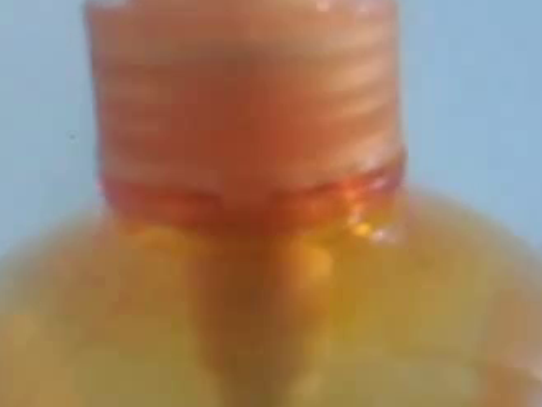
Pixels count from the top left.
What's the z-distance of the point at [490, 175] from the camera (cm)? 54 cm.
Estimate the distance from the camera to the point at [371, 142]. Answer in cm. 52 cm.
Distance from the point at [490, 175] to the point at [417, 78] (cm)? 9 cm.
